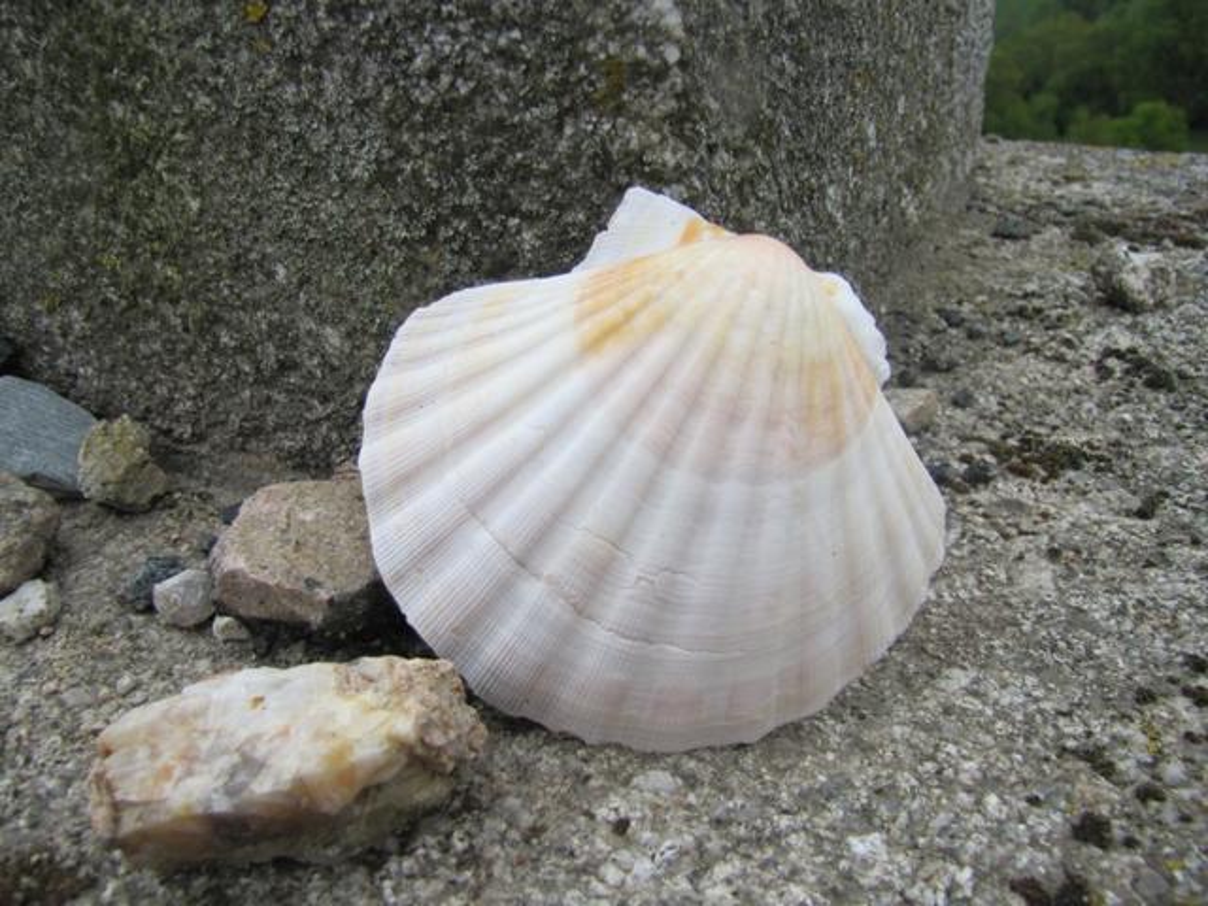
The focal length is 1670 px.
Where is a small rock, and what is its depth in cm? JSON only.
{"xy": [274, 786], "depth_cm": 27.8}
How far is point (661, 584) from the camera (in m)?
0.317
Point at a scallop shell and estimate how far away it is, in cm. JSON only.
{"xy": [650, 484], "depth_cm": 31.8}
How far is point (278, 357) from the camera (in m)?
0.402
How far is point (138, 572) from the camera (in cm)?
36.4
